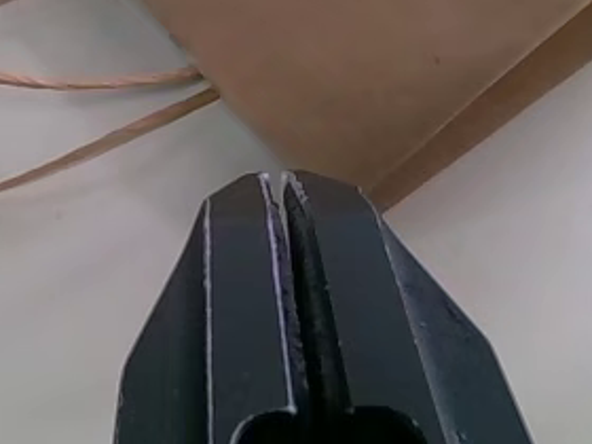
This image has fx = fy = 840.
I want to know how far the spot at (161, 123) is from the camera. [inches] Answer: about 9.9 in
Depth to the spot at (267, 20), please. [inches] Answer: about 9.7 in
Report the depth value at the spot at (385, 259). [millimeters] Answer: about 77 mm
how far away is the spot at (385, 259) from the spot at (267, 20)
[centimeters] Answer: about 18.2 cm
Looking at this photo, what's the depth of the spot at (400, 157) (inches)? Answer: about 8.9 in
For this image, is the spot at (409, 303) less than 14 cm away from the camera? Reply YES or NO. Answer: YES
